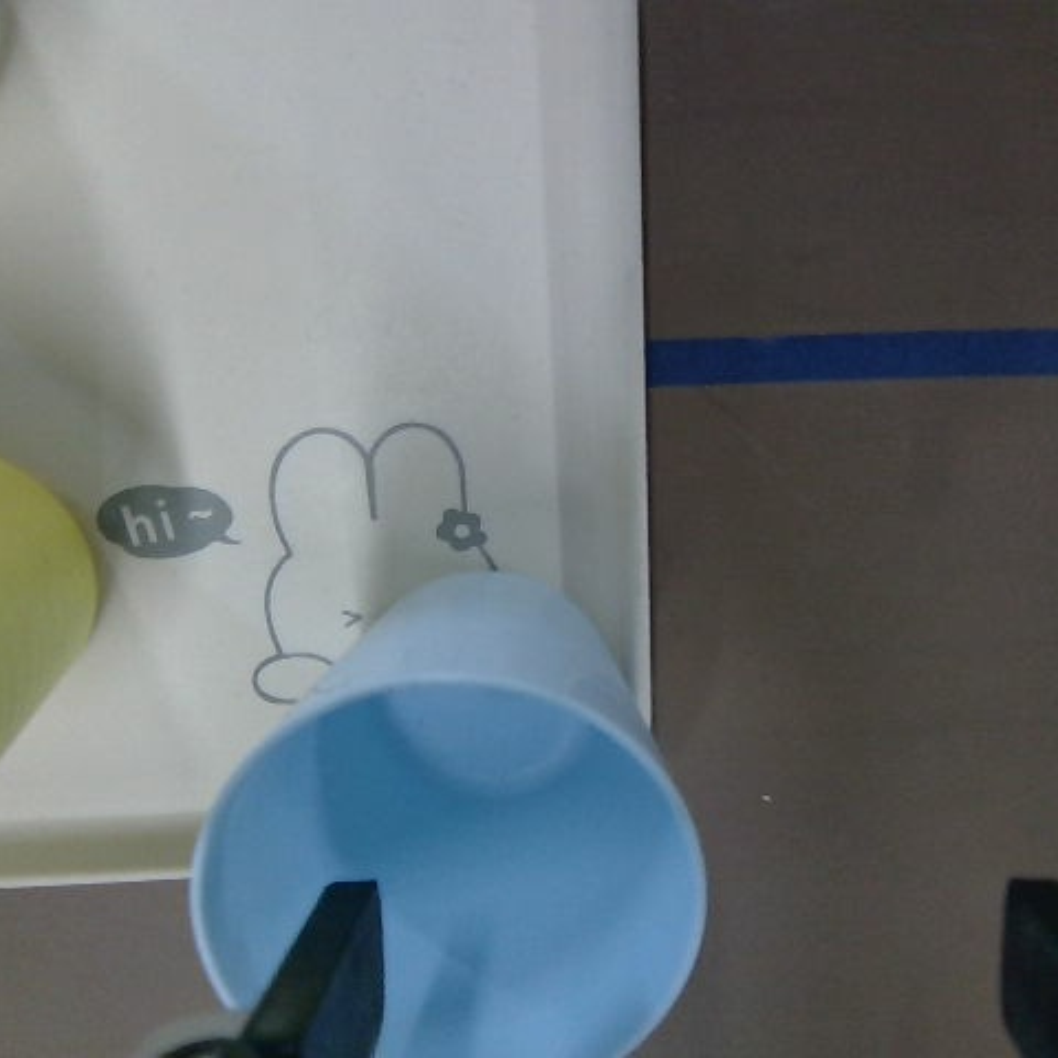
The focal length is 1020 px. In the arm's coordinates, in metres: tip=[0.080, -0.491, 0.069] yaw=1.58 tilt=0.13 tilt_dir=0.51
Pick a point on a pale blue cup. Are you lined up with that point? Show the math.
Pale blue cup: pixel (472, 765)
Going straight down, the gripper lands at: (700, 893)
Error right in the image ≈ -0.043 m
Error up in the image ≈ -0.014 m (measured in the arm's xy plane; from this camera angle, the point appears above the landing spot)
Image right, in the arm's axes = (cos(yaw), sin(yaw)) = (cos(1.58), sin(1.58)) = (-0.009, 1.000)
Image up, in the arm's axes = (-sin(yaw), cos(yaw)) = (-1.000, -0.009)
Move = error right * image right + error up * image up = -0.043 * (-0.009, 1.000) + (-0.014) * (-1.000, -0.009) = (0.014, -0.043) m
New position = tip + move = (0.080, -0.491) + (0.014, -0.043) = (0.094, -0.534) m
Length of the move = sqrt(0.014^2 + (-0.043)^2) = 0.045 m
Lined up (within 0.02 m)? 0.045 >= 0.02, so no
